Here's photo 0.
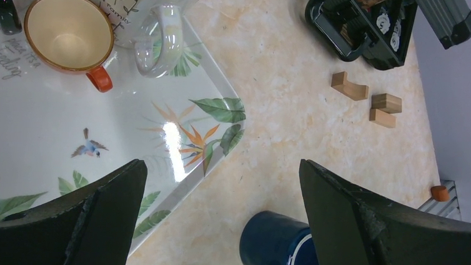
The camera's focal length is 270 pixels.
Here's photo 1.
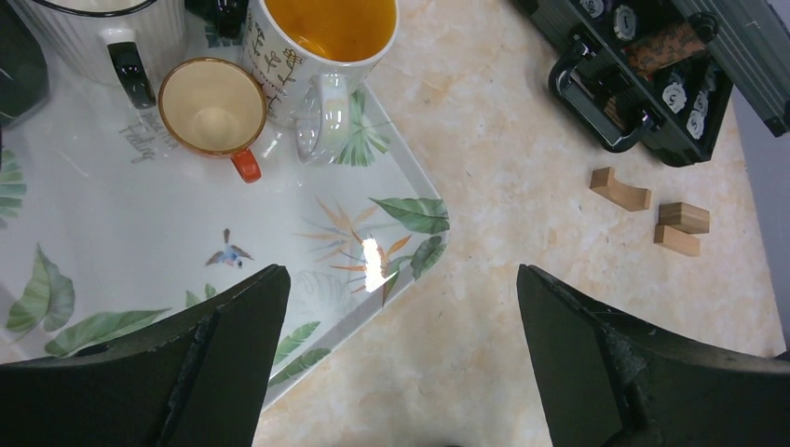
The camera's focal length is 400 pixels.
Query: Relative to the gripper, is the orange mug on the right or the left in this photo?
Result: left
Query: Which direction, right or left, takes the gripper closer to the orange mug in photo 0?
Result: left
